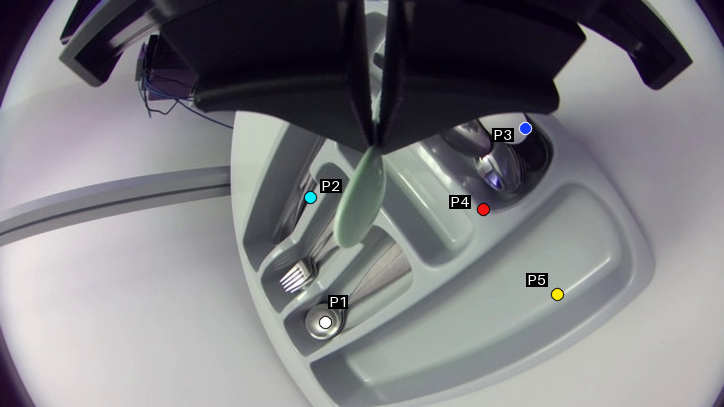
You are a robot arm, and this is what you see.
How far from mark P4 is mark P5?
~8.9 centimetres
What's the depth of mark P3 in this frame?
~12.1 centimetres
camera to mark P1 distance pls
~29.4 centimetres
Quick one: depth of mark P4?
~13.4 centimetres
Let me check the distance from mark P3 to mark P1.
~28.9 centimetres
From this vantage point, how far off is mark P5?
~14.0 centimetres
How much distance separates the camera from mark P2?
~28.9 centimetres
